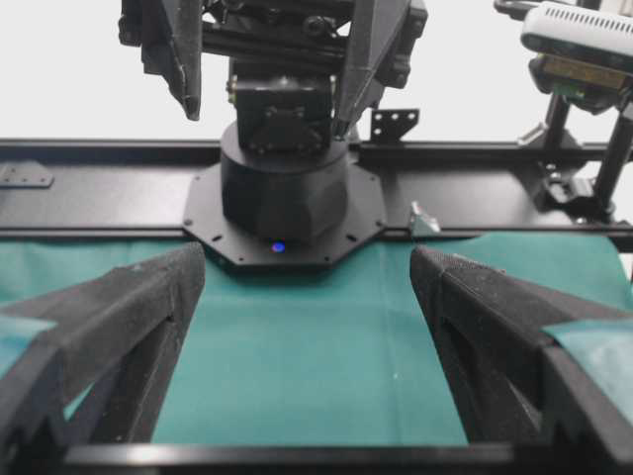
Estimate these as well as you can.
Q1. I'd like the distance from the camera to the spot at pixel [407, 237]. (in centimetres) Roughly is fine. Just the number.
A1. 64

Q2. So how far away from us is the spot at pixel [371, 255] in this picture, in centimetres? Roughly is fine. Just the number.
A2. 62

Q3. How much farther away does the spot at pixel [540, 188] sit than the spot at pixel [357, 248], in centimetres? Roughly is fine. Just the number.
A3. 11

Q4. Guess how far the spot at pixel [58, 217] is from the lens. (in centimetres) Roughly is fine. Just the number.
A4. 67

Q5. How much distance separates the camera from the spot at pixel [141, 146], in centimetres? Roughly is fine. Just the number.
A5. 76

